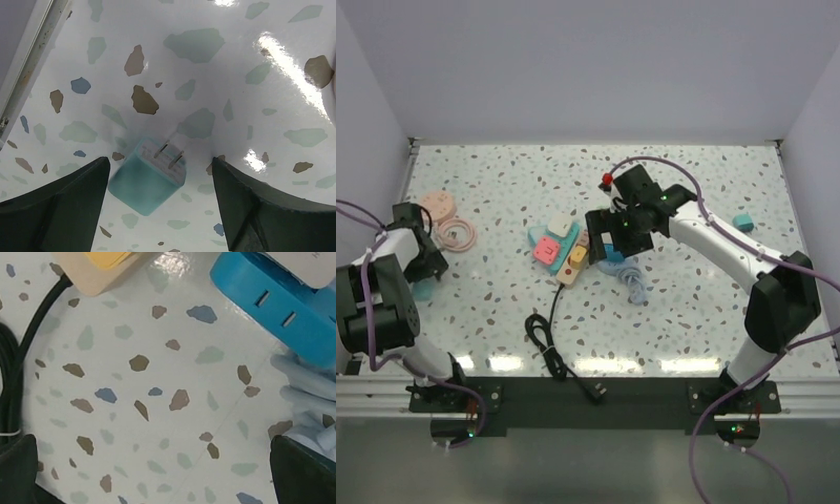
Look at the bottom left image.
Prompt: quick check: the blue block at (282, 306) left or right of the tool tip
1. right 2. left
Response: 1

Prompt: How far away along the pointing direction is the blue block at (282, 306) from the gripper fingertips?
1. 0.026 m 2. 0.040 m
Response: 2

